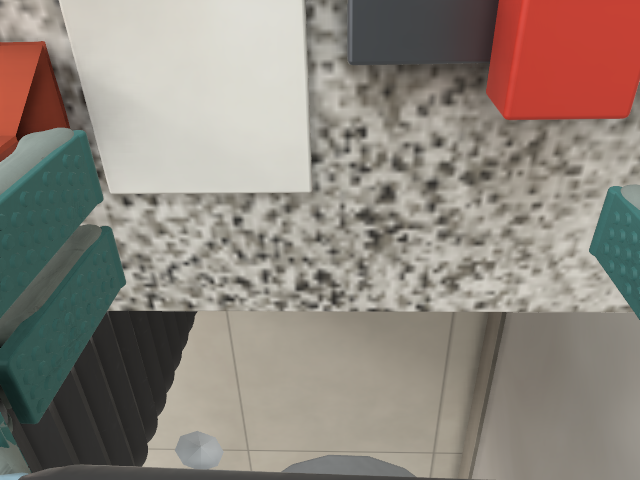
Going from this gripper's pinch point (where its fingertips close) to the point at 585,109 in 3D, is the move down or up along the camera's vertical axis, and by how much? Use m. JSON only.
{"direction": "up", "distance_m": 0.035}

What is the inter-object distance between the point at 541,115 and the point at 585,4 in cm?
3.3

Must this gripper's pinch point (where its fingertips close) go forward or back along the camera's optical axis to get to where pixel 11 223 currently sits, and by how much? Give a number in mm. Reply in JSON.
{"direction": "back", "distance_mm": 35}

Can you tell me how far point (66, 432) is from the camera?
1.653 feet

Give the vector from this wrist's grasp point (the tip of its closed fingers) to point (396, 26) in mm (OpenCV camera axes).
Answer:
(19, -67, 52)

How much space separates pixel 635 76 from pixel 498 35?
0.143 ft

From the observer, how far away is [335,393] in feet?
5.190

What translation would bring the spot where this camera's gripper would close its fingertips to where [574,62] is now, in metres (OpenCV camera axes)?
(0.070, -0.047, 0.029)

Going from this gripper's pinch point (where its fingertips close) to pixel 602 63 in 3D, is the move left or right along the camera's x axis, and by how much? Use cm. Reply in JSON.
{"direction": "right", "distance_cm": 7.8}

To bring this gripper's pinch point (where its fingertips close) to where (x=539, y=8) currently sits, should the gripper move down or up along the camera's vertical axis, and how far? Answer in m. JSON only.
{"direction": "up", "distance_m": 0.060}

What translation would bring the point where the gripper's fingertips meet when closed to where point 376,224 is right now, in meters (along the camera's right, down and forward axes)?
(0.019, -0.001, 0.111)

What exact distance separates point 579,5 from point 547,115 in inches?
1.28

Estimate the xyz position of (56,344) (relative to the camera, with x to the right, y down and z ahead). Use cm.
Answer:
(-5.6, 2.2, 11.4)

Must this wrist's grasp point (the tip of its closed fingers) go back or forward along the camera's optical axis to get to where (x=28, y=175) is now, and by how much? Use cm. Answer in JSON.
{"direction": "back", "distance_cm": 2.9}

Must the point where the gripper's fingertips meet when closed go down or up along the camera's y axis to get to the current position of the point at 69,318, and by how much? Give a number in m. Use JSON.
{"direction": "down", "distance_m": 0.023}

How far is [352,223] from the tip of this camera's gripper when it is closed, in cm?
11.1

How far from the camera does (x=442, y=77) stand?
207mm

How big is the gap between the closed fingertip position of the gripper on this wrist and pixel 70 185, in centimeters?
6.4

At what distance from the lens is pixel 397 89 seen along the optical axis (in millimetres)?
210

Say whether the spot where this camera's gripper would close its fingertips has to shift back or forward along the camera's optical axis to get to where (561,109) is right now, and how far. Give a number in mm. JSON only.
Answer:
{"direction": "forward", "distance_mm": 37}
